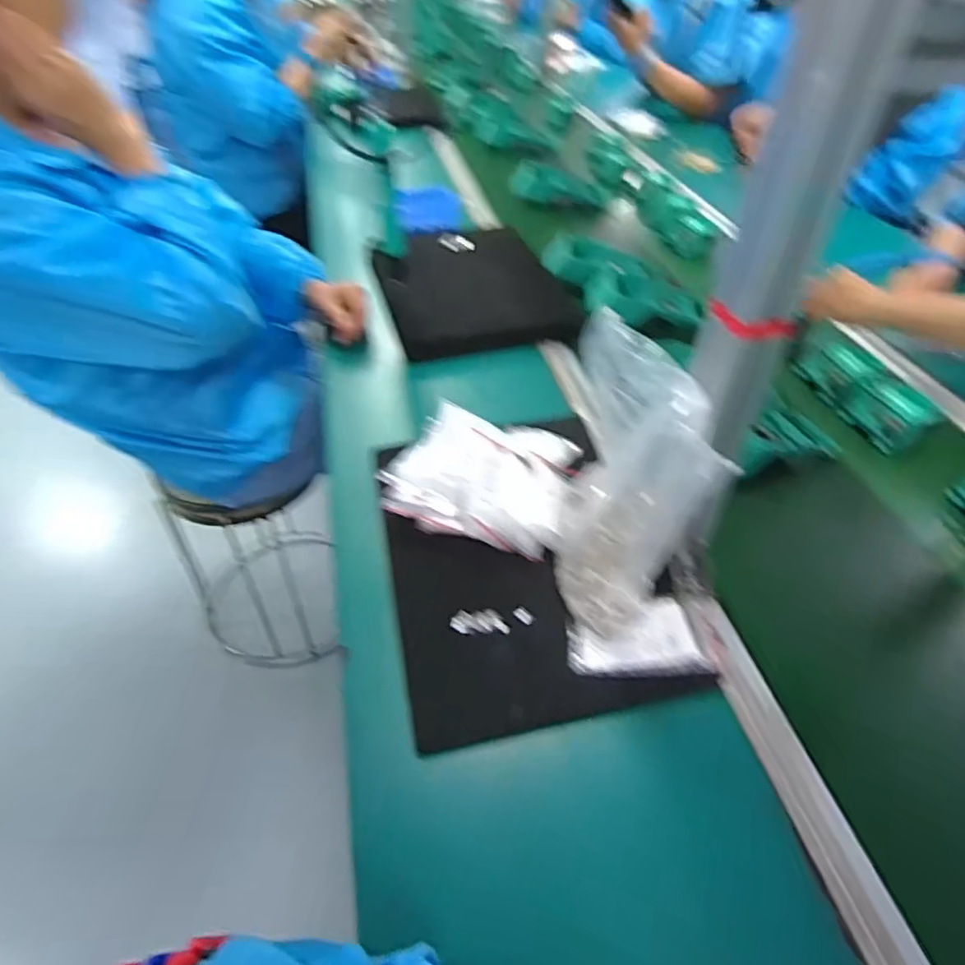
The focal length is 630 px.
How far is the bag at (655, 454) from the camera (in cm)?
51.1
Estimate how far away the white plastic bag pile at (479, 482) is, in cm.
62.6
